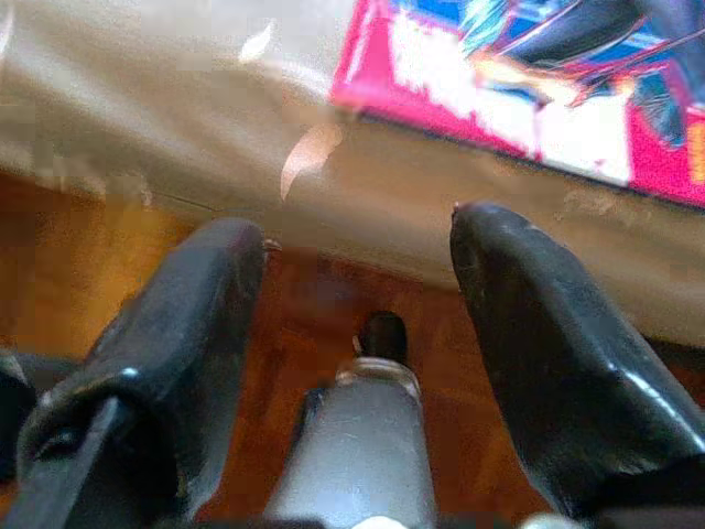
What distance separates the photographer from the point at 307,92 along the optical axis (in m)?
0.23

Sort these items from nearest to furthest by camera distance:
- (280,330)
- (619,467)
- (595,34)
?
(619,467)
(595,34)
(280,330)

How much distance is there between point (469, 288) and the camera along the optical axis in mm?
91

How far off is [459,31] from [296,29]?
0.08 metres

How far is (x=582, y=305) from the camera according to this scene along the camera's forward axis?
0.198ft

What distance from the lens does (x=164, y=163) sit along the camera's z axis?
0.28m

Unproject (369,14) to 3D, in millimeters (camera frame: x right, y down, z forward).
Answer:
(11, -126, 224)

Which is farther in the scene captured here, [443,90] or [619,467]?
[443,90]

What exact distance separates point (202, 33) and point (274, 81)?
45 mm

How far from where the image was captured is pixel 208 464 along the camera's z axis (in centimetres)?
6.7

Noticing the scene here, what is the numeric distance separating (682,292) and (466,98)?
166 mm

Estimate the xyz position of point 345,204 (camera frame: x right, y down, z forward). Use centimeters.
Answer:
(-0.2, -3.3, 26.0)

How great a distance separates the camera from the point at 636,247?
0.767 feet

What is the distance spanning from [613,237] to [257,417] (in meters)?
0.62

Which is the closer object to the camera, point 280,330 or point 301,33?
point 301,33

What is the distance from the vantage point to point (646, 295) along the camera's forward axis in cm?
24.9

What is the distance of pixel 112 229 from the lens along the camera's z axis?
2.704 ft

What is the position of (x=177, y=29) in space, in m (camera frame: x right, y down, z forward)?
(-0.090, -0.122, 0.231)

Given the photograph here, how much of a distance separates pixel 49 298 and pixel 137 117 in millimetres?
778

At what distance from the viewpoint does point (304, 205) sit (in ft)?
0.88

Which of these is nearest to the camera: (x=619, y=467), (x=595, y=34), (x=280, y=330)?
(x=619, y=467)

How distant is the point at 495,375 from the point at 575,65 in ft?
0.67
